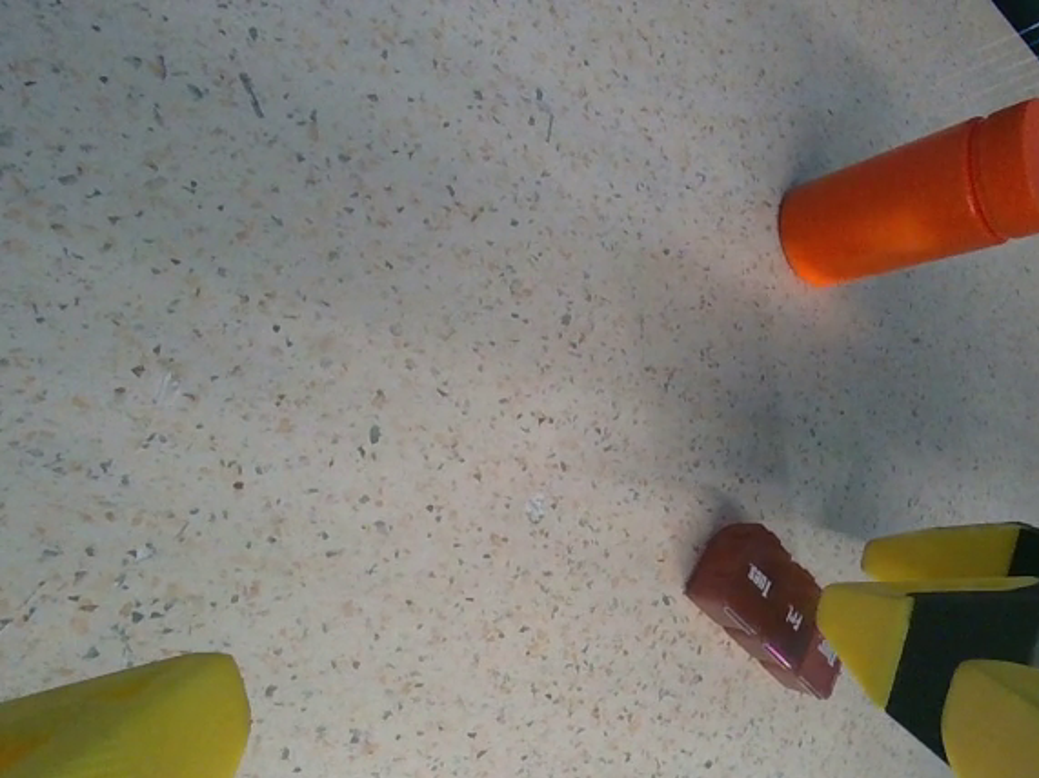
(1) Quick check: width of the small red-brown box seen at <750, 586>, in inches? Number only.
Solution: 1.7
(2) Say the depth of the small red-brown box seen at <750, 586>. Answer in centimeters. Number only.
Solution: 28.5
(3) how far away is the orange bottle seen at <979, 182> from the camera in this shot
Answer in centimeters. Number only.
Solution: 26.9
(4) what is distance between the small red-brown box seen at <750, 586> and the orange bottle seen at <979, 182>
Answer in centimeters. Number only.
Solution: 18.0
